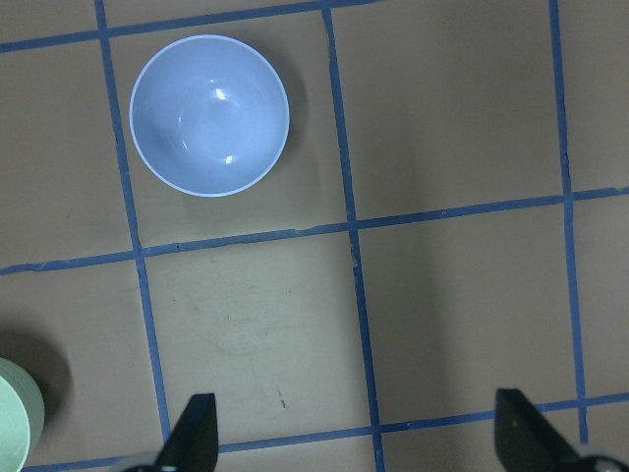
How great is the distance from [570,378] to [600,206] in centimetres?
19.8

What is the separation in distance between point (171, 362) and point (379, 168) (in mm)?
322

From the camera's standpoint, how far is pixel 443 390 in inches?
20.64

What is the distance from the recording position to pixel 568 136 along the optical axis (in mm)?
500

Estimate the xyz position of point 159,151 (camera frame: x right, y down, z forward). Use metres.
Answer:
(-0.157, -0.086, 0.456)

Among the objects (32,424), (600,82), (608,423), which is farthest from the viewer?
(608,423)

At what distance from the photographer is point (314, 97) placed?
495 mm

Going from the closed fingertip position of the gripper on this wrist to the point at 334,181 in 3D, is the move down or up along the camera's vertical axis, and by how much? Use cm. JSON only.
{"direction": "up", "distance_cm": 12.0}

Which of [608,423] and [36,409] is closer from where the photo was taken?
[36,409]

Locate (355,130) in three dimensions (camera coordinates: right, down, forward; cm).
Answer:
(4.2, -11.8, 49.9)

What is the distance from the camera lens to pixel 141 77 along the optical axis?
421 millimetres

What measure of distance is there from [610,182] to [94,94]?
0.575 meters

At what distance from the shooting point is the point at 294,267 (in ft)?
1.679

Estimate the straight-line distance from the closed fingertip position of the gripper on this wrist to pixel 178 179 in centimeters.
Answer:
34.5

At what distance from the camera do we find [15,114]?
49.6 centimetres

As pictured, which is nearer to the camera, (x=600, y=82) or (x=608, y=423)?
(x=600, y=82)

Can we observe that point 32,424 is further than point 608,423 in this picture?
No

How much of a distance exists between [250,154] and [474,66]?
10.24 inches

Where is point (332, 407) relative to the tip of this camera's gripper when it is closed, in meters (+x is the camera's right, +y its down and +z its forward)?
(0.006, 0.138, 0.366)

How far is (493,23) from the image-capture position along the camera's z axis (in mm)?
489

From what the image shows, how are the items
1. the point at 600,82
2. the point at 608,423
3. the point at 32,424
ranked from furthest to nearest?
1. the point at 608,423
2. the point at 600,82
3. the point at 32,424

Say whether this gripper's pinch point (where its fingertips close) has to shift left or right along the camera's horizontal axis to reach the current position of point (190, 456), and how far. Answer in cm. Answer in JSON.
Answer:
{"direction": "left", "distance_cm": 4.5}

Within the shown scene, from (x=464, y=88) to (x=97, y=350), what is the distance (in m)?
0.503

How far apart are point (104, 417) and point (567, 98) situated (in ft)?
2.073

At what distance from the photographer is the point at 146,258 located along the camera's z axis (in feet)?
1.674

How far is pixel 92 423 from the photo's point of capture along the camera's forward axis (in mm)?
527

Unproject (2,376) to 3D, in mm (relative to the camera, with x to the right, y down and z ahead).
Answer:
(-313, 137, 451)
